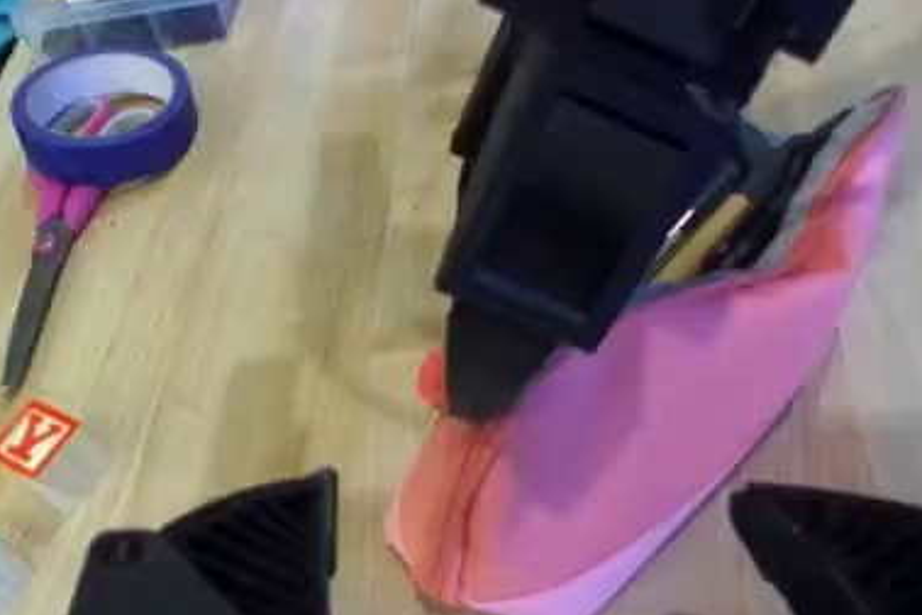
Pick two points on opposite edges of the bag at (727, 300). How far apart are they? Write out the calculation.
Physical size ≈ 20.7 cm
Opposite edges: (436, 599), (898, 126)
Size in the image = sqrt((898 - 436)^2 + (599 - 126)^2) = 661 px
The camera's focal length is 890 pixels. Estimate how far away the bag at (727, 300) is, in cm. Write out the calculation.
Depth = focal length * physical size / size in the image = 890 * 20.7 / 661 = 27.9 cm
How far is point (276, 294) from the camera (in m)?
0.414
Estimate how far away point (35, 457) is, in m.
0.349
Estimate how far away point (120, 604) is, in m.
0.149
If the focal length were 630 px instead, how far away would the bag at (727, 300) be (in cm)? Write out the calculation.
Depth = focal length * physical size / size in the image = 630 * 20.7 / 661 = 19.7 cm
